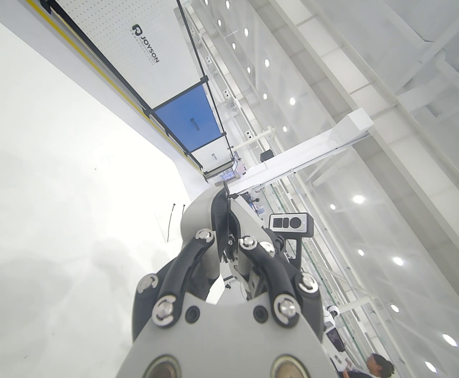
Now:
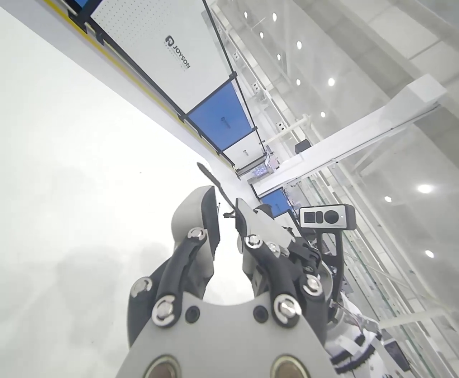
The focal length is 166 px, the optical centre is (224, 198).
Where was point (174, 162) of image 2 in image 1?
[137, 160]
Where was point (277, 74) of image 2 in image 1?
[246, 86]
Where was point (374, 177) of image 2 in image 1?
[323, 187]
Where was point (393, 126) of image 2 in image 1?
[337, 146]
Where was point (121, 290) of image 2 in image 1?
[71, 289]
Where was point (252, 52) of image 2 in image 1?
[224, 60]
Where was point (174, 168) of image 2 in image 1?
[136, 165]
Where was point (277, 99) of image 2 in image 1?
[246, 109]
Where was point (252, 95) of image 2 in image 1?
[222, 101]
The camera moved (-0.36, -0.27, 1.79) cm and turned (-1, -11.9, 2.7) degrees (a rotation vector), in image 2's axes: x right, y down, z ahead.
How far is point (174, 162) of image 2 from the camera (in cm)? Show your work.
Same point in image 1: (137, 160)
Lens distortion: small
Without the rotation = (137, 160) rotated by (1, 11.9, -2.7) degrees = (175, 163)
Disparity in x = 175 − 174 = 1 px, too small to triangulate
Depth ≈ 47.3 cm
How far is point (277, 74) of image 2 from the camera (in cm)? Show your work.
Same point in image 1: (246, 86)
Lens distortion: small
Without the rotation = (246, 86) rotated by (1, 11.9, -2.7) degrees = (277, 74)
Disparity in x = 277 − 277 = 0 px, too small to triangulate
Depth ≈ 481.2 cm
